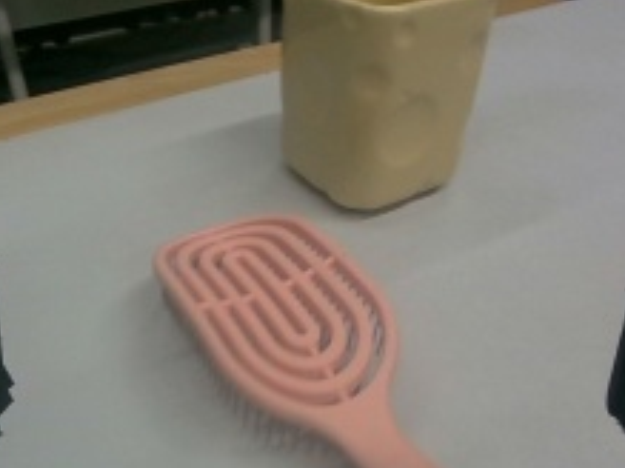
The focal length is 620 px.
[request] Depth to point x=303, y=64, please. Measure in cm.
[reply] ~31.8 cm
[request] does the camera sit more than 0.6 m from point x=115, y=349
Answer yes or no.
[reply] No
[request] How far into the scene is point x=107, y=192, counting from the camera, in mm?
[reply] ~349 mm
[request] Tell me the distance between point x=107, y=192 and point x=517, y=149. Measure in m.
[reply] ~0.254 m
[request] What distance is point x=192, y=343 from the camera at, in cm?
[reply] ~26.2 cm
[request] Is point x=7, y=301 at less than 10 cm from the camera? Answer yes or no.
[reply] No
